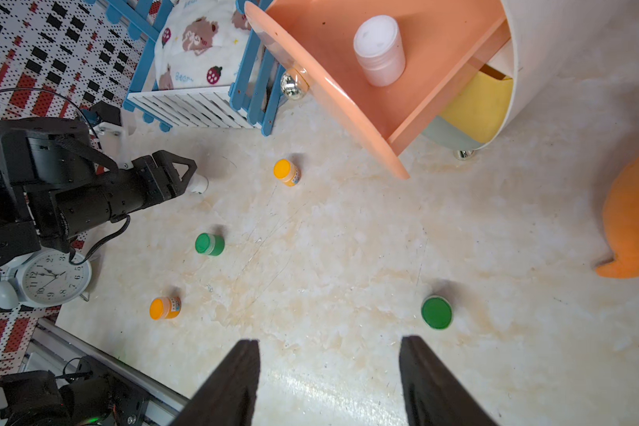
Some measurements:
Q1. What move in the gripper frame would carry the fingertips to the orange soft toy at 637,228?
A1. right by 11.2 in / down by 1.4 in / forward by 5.8 in

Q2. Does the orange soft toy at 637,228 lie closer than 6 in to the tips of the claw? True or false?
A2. false

